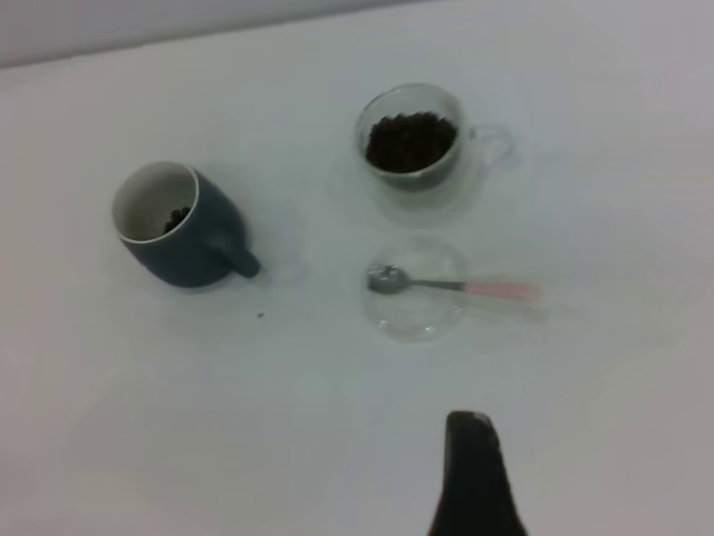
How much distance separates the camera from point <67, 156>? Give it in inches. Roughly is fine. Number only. 28
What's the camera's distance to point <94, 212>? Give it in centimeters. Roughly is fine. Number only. 67
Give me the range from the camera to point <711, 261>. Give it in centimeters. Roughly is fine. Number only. 49
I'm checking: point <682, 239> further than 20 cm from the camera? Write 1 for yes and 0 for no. 1
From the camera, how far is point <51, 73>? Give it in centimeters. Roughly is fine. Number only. 77
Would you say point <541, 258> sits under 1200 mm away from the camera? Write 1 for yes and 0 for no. 1
